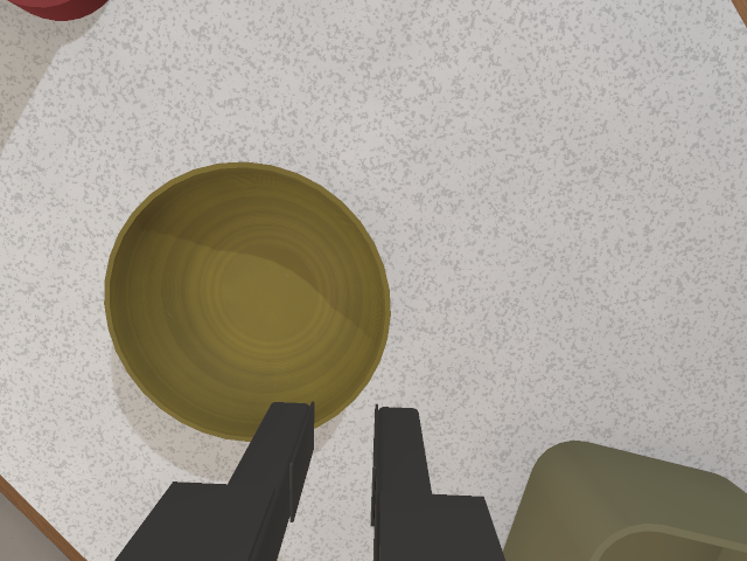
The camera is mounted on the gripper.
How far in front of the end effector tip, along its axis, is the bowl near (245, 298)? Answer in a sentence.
The axial distance from the jaws to the bowl near (245, 298) is 146 mm.
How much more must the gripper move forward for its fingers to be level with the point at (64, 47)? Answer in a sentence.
In the pointing direction, the distance still to close between the jaws and the point at (64, 47) is 152 mm.
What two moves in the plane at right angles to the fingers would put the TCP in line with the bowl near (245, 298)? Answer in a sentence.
Getting the TCP in line with the bowl near (245, 298) takes 81 mm to the left and 7 mm up.
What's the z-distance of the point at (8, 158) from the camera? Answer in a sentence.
Along the camera's viewing axis, the point at (8, 158) is 268 mm out.
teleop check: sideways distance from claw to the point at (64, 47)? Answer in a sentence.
To line the gripper up with the point at (64, 47), it needs to move 188 mm to the left.
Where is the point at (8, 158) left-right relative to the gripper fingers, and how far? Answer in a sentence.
The TCP must translate sideways to align with the point at (8, 158), by 233 mm to the left.
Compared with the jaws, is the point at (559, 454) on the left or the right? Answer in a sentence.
With respect to the fingers, the point at (559, 454) is located on the right.
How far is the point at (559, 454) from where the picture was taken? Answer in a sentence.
The point at (559, 454) lies at roughly 291 mm from the camera.
